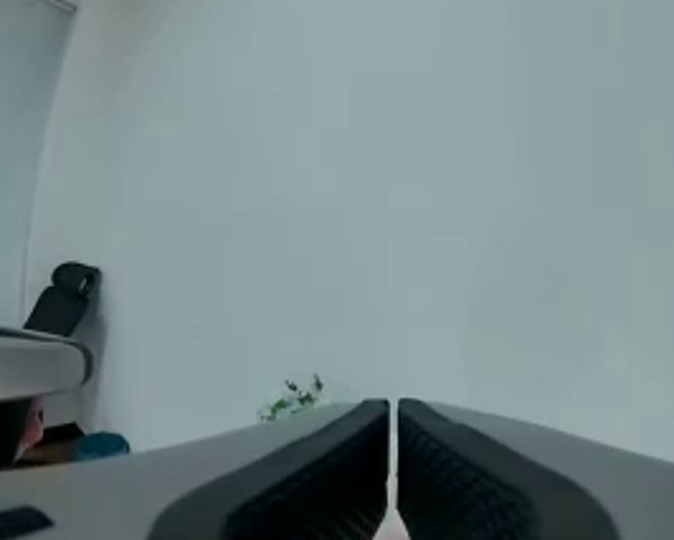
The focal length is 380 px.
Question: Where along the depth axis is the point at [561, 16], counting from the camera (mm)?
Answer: 586 mm

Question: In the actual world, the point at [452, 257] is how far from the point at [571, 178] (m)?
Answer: 0.276 m

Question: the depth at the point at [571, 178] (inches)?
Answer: 23.6 in

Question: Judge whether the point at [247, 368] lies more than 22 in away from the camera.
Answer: yes

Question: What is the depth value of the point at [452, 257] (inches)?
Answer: 29.1 in

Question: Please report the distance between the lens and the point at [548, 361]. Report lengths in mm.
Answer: 632 mm

